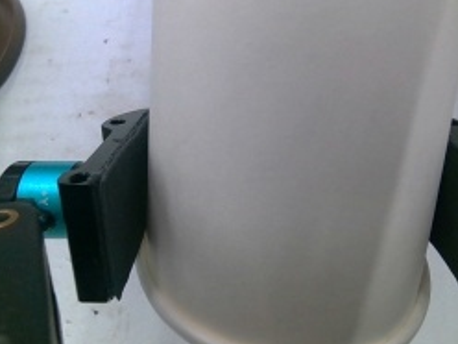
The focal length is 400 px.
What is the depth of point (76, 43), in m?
0.241
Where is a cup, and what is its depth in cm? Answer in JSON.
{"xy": [296, 113], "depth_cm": 6.7}
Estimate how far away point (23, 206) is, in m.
0.071
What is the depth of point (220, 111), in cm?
7.0
